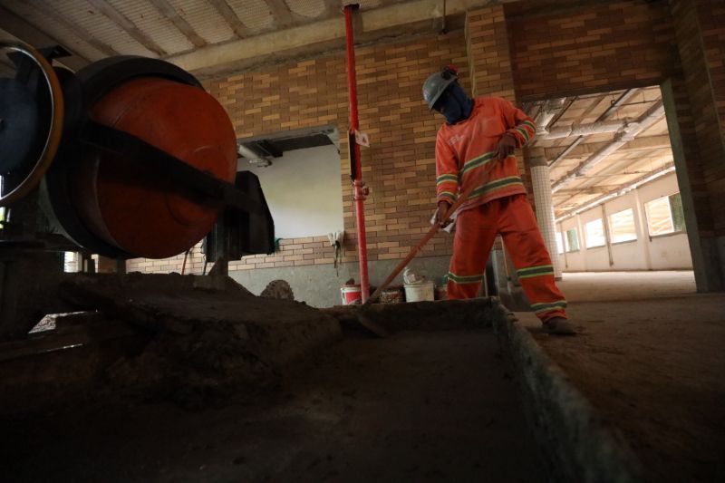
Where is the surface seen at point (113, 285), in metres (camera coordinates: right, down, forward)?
(-1.15, 0.21, 1.59)

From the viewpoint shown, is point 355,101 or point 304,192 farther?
point 304,192

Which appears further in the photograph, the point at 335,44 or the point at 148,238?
the point at 335,44

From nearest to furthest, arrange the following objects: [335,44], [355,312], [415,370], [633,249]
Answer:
1. [415,370]
2. [355,312]
3. [335,44]
4. [633,249]

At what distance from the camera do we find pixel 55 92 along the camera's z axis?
124 cm

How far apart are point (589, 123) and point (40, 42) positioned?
11.0 metres

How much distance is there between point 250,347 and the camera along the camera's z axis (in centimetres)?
132

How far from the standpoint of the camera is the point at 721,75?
13.8ft

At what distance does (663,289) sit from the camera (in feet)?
16.4

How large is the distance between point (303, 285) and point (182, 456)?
4432 millimetres

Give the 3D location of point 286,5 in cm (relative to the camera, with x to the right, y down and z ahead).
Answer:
(-109, -338, 493)

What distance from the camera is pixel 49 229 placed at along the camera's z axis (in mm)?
1535

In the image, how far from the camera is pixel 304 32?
5.25m

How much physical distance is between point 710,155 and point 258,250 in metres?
5.56

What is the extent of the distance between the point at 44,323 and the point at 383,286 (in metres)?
2.05

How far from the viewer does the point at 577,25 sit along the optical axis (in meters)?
4.90

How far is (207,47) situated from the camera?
5.60 metres

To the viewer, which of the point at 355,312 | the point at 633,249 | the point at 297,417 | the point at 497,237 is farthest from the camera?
the point at 633,249

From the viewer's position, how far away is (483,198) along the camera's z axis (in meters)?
2.44

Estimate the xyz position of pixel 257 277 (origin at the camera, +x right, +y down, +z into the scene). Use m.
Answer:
(-1.68, 0.58, 5.50)

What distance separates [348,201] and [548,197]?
7.95 metres

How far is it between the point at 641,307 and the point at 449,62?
406 cm
